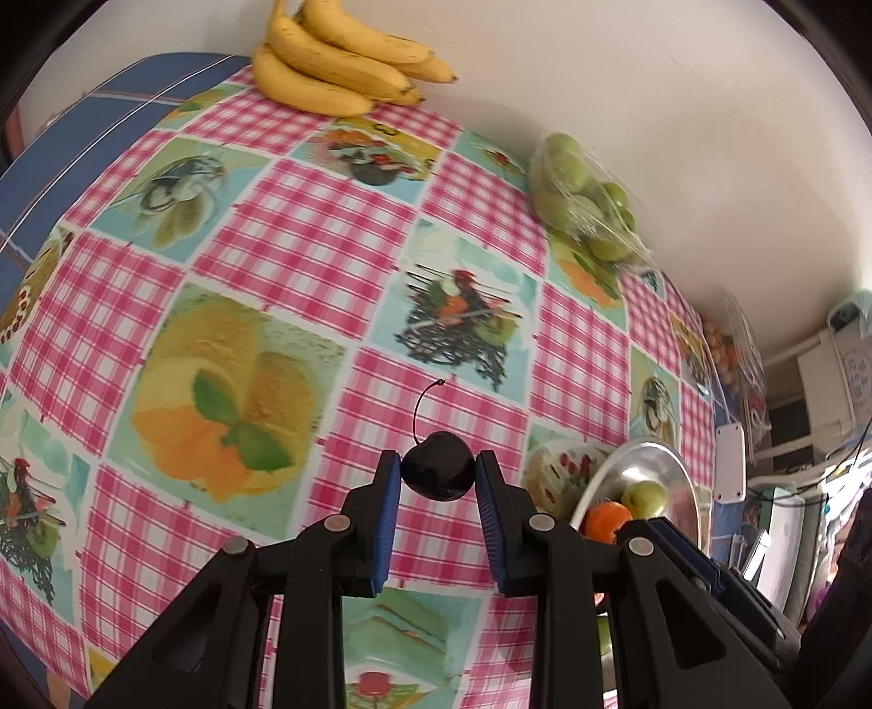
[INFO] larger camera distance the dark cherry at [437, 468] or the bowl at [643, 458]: bowl
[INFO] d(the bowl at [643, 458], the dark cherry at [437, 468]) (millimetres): 228
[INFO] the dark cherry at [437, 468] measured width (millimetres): 26
